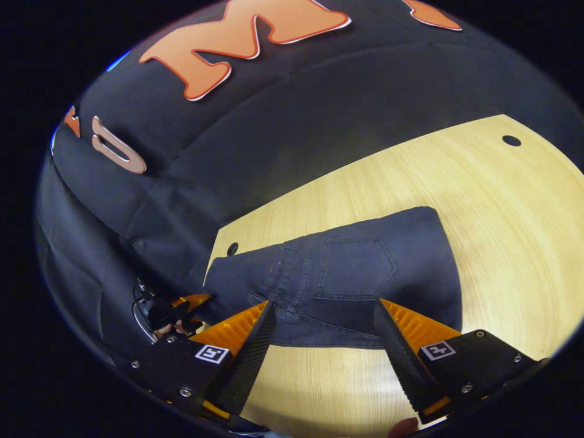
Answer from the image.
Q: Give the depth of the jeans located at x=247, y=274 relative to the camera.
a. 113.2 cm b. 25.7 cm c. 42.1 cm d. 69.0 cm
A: c
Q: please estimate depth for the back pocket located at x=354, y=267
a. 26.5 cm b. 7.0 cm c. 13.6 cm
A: a
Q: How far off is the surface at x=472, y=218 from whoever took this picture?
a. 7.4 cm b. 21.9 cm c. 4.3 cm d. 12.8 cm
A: b
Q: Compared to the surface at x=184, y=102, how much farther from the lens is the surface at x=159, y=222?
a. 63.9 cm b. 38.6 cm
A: b
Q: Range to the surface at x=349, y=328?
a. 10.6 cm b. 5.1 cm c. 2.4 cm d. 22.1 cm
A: d
